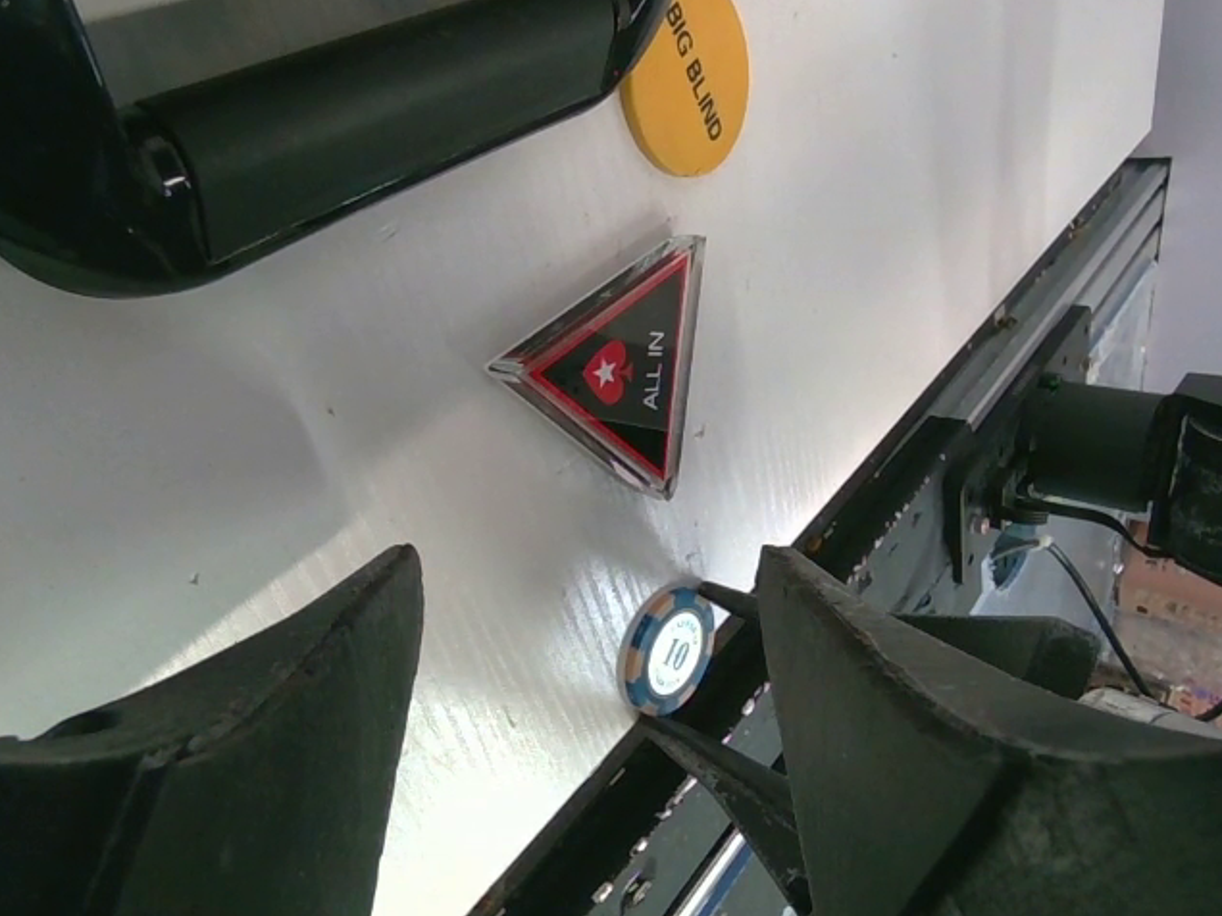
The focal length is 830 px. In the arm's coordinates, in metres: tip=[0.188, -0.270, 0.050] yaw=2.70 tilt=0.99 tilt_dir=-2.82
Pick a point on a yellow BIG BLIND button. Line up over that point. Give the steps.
Yellow BIG BLIND button: pixel (687, 79)
Where the gripper would land: (442, 511)
Error right in the picture ≈ 0.075 m
Error up in the picture ≈ 0.094 m
Picture right, in the arm's axes = (cos(yaw), sin(yaw)) = (cos(2.70), sin(2.70)) = (-0.904, 0.427)
Picture up, in the arm's axes = (-sin(yaw), cos(yaw)) = (-0.427, -0.904)
Move = error right × picture right + error up × picture up = 0.075 × (-0.904, 0.427) + 0.094 × (-0.427, -0.904) = (-0.108, -0.053) m
Goal = tip + move = (0.188, -0.270) + (-0.108, -0.053) = (0.080, -0.323) m
Length of the move = √((-0.108)² + (-0.053)²) = 0.120 m
Already lined up (within 0.02 m)? 0.120 ≥ 0.02, so no
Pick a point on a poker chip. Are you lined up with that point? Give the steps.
Poker chip: pixel (664, 653)
Where the gripper would land: (442, 511)
Error right in the picture ≈ 0.077 m
Error up in the picture ≈ -0.063 m
Picture right, in the arm's axes = (cos(yaw), sin(yaw)) = (cos(2.70), sin(2.70)) = (-0.904, 0.427)
Picture up, in the arm's axes = (-sin(yaw), cos(yaw)) = (-0.427, -0.904)
Move = error right × picture right + error up × picture up = 0.077 × (-0.904, 0.427) + (-0.063) × (-0.427, -0.904) = (-0.043, 0.090) m
Goal = tip + move = (0.188, -0.270) + (-0.043, 0.090) = (0.145, -0.180) m
Length of the move = √((-0.043)² + 0.090²) = 0.100 m
Lined up (within 0.02 m)? 0.100 ≥ 0.02, so no
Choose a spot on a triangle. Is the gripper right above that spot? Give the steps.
Triangle: pixel (597, 368)
Where the gripper would land: (442, 511)
Error right in the picture ≈ 0.040 m
Error up in the picture ≈ 0.027 m
Picture right, in the arm's axes = (cos(yaw), sin(yaw)) = (cos(2.70), sin(2.70)) = (-0.904, 0.427)
Picture up, in the arm's axes = (-sin(yaw), cos(yaw)) = (-0.427, -0.904)
Move = error right × picture right + error up × picture up = 0.040 × (-0.904, 0.427) + 0.027 × (-0.427, -0.904) = (-0.048, -0.007) m
Goal = tip + move = (0.188, -0.270) + (-0.048, -0.007) = (0.140, -0.277) m
Length of the move = √((-0.048)² + (-0.007)²) = 0.049 m
Lined up (within 0.02 m)? 0.049 ≥ 0.02, so no
